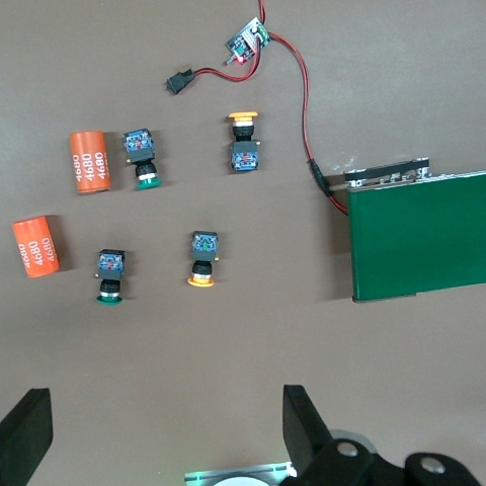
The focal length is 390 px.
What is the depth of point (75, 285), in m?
0.606
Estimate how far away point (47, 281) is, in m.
0.605
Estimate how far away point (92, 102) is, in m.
0.543
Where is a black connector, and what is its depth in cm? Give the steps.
Pixel: (176, 83)
Endpoints: (169, 88), (193, 72)
Size in pixels = sqrt((193 - 169)**2 + (88 - 72)**2) = 29 px
Real size ~ 3.8 cm
Distance = focal length * real size / size in pixels = 390 * 3.8 / 29 = 51.1 cm
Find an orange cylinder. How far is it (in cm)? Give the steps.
Pixel: (86, 146)
Endpoints: (86, 131), (94, 192)
Size in pixels = sqrt((94 - 86)**2 + (192 - 131)**2) = 62 px
Real size ~ 7.9 cm
Distance = focal length * real size / size in pixels = 390 * 7.9 / 62 = 49.7 cm
